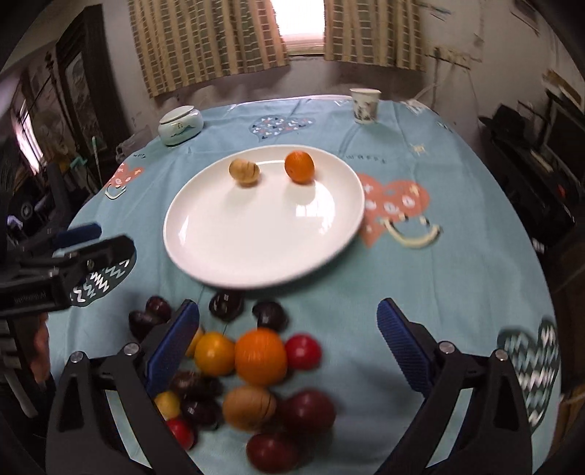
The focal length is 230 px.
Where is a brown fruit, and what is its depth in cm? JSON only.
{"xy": [244, 172], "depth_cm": 30.4}
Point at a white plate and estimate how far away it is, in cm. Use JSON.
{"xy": [256, 238], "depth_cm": 26.1}
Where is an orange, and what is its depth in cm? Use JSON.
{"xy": [300, 166], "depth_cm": 29.1}
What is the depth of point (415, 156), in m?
0.335
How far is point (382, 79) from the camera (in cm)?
83.9
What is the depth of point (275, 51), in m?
0.791
